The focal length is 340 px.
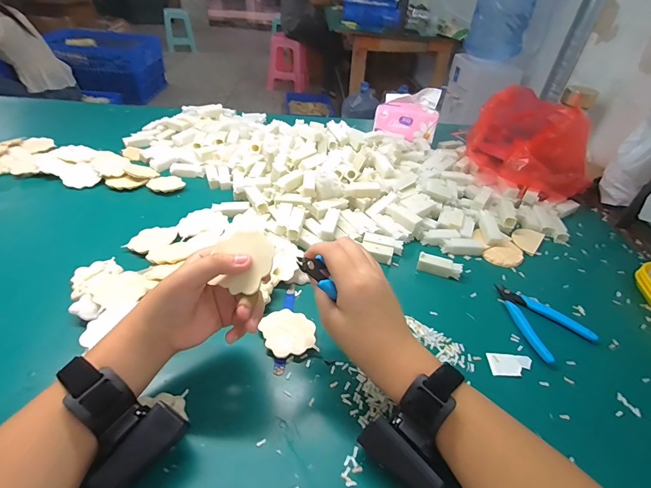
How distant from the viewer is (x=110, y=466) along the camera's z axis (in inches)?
10.09

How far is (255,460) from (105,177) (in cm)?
54.9

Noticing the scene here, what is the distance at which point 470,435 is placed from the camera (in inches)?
10.66

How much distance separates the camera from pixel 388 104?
31.41 inches

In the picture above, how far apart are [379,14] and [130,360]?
2580mm

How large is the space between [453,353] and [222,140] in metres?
0.583

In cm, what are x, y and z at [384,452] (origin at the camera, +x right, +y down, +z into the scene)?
(5.0, 17.5, 28.7)

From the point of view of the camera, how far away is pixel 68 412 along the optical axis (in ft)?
0.830

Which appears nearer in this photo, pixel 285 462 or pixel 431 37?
pixel 285 462

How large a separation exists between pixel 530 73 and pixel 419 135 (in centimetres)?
112.3

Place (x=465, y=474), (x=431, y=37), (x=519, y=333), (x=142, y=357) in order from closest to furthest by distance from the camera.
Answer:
(x=465, y=474) → (x=142, y=357) → (x=519, y=333) → (x=431, y=37)

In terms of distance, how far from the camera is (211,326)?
33.2 centimetres

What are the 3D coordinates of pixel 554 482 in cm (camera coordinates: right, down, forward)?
(16.2, 16.9, 24.3)

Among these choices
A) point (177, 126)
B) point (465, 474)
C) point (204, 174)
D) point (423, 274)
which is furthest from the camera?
point (177, 126)

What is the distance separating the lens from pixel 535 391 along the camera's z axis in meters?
0.365

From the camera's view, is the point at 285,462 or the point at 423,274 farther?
the point at 423,274

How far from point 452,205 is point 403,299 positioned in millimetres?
242

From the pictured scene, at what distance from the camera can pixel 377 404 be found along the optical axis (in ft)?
1.124

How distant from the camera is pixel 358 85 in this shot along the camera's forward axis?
2226 mm

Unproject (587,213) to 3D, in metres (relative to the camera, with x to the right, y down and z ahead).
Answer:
(0.501, -0.058, 0.654)

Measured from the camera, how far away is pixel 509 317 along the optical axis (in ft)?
1.438

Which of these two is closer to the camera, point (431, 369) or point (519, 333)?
point (431, 369)

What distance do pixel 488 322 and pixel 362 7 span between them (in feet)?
8.185
